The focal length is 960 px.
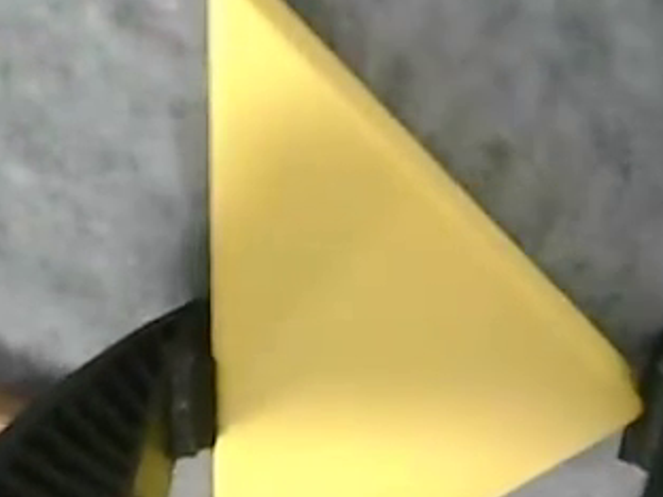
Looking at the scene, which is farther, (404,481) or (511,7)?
(404,481)

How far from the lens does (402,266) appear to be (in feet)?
0.34

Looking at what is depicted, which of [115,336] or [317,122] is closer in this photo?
[317,122]

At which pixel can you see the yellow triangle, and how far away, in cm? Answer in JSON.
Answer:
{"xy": [353, 334], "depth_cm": 10.9}

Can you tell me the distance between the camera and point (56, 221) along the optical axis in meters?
0.11

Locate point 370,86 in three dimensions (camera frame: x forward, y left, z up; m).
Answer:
(0.096, -0.004, 0.016)

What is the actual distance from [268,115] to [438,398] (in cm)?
4.0

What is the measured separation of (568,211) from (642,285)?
1.3 centimetres

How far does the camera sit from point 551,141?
9.9cm

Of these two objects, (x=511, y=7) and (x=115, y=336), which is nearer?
(x=511, y=7)

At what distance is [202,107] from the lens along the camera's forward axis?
0.323ft

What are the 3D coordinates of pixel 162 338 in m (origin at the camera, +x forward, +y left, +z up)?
(0.109, 0.019, -0.010)

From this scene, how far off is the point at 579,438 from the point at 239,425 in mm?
40

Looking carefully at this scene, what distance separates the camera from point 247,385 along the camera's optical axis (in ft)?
0.38

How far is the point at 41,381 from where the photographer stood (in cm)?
12.1

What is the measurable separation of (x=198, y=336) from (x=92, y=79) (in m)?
0.03

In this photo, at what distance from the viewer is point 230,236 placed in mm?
104

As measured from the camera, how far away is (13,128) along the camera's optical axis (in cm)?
10.1
